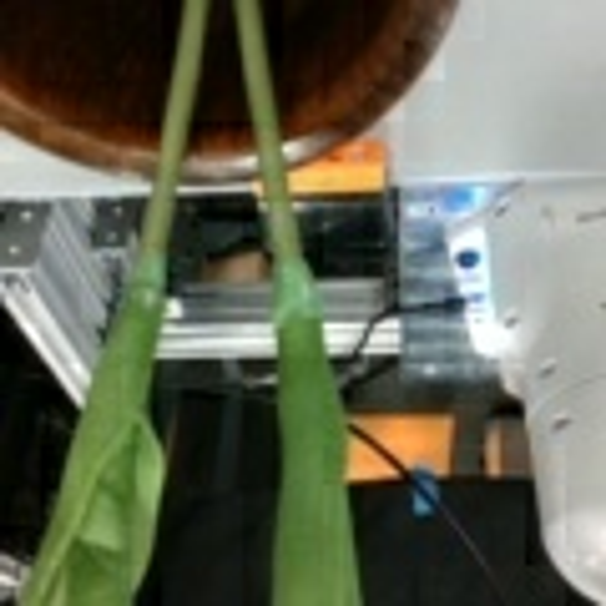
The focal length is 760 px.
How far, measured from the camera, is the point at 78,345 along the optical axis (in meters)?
0.541

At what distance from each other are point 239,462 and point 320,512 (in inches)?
82.69

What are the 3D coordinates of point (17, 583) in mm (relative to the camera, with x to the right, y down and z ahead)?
(-886, 734, 2227)

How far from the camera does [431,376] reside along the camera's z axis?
676 millimetres

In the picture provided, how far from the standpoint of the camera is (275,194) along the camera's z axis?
0.420 ft

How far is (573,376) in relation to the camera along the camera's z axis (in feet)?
1.365

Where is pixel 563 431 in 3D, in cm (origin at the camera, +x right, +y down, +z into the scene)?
(12.5, 5.6, 40.8)

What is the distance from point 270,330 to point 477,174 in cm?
37.0

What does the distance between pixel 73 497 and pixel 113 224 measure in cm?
47.5

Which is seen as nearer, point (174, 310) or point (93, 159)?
point (93, 159)

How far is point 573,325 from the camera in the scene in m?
0.428

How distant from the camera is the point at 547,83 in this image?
0.300 meters

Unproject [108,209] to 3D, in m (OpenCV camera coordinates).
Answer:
(-0.166, -0.089, 0.582)

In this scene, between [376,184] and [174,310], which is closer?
[376,184]

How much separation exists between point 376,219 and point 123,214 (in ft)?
0.986

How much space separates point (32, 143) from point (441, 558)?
112.0 cm

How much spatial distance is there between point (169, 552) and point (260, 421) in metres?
1.031

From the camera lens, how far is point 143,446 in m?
0.132

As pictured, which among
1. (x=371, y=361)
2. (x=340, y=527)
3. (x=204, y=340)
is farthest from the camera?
(x=371, y=361)

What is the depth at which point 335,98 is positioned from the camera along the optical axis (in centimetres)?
12.8

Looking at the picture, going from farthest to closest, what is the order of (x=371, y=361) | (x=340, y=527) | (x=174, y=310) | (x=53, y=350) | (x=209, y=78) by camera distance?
(x=371, y=361)
(x=174, y=310)
(x=53, y=350)
(x=209, y=78)
(x=340, y=527)

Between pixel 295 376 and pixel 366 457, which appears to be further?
pixel 366 457

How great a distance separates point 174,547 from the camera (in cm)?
119.5
